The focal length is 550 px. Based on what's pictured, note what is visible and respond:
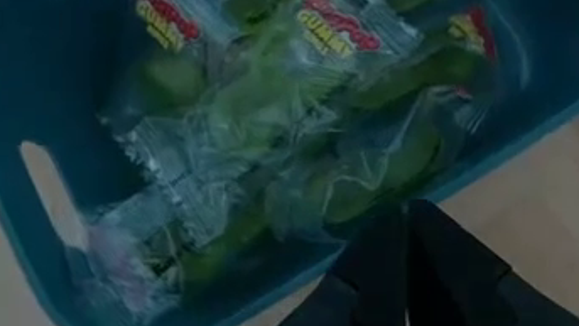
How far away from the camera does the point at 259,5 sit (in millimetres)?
151

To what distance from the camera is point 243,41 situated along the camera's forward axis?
0.148 m

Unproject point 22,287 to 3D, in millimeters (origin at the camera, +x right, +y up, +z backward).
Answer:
(-89, -42, -195)

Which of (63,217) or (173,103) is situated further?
(63,217)

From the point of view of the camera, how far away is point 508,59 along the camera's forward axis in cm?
15.8

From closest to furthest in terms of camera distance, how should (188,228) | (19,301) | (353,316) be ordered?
1. (353,316)
2. (188,228)
3. (19,301)

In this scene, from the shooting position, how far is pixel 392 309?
0.065 metres

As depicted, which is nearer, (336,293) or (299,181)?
(336,293)

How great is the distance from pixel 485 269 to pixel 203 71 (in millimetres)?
99

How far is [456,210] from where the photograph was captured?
0.168 m

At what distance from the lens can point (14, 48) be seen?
0.479 feet

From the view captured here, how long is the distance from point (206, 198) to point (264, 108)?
27 mm

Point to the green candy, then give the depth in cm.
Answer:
(297, 110), 14.3 cm

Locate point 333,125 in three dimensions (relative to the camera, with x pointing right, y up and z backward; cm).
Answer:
(1.2, 1.0, -14.4)

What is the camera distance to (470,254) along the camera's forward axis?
0.079 m

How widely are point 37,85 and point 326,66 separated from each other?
7.9cm

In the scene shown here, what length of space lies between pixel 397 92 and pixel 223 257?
2.45 inches

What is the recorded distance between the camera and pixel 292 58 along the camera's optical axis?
0.472ft
